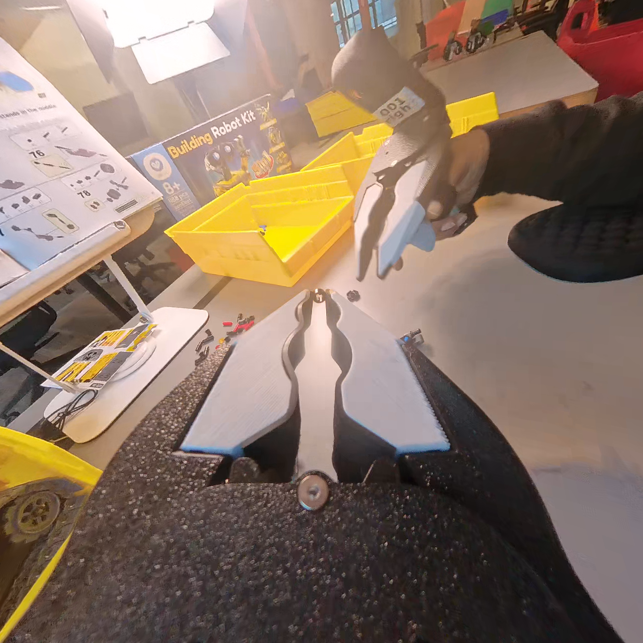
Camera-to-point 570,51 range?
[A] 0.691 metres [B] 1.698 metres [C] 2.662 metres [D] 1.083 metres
[A] 0.691 metres
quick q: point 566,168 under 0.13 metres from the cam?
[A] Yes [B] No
[B] No
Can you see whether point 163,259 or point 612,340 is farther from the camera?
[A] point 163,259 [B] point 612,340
[A] point 163,259
